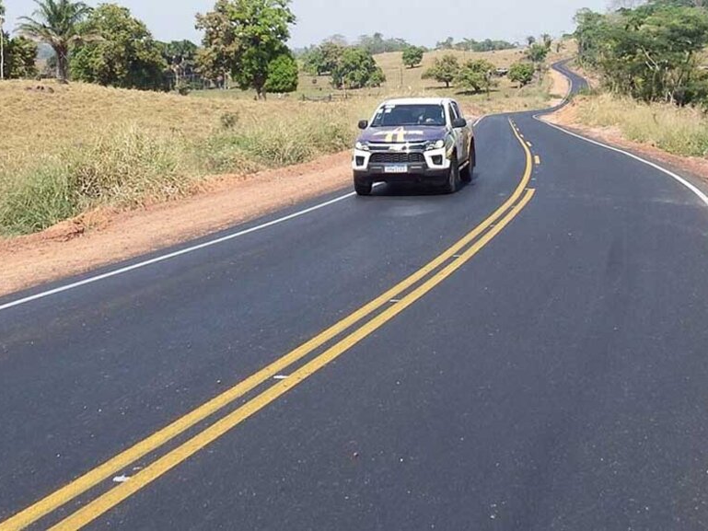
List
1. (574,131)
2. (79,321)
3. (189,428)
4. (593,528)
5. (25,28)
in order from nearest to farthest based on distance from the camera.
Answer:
(593,528) → (189,428) → (79,321) → (574,131) → (25,28)

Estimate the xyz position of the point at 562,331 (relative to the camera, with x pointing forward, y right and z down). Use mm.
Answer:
(6269, 1696, 540)

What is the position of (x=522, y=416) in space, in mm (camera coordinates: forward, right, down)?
(4667, 1020, 914)

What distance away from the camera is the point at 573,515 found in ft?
11.8

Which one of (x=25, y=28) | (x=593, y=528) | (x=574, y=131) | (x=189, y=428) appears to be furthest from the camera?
(x=25, y=28)

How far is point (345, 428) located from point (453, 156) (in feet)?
35.7

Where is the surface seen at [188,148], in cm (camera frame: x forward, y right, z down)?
(2206, -463, -328)

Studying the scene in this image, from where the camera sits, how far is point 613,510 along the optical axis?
3619 mm

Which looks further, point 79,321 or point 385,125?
point 385,125

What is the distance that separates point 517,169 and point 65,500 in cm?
1646

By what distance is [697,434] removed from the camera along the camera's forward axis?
4368mm

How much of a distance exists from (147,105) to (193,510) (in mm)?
46983

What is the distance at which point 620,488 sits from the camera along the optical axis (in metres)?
3.82

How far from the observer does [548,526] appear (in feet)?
11.5

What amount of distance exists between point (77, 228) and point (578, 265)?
27.3 feet

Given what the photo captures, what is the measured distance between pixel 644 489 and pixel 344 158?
21.3m

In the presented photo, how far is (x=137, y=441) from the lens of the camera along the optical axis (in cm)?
455

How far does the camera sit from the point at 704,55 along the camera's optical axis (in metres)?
53.0

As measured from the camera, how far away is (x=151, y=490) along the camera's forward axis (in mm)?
3972

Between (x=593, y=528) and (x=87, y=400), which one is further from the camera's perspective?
(x=87, y=400)

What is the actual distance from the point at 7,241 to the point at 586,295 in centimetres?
891

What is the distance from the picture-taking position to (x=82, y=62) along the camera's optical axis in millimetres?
75898
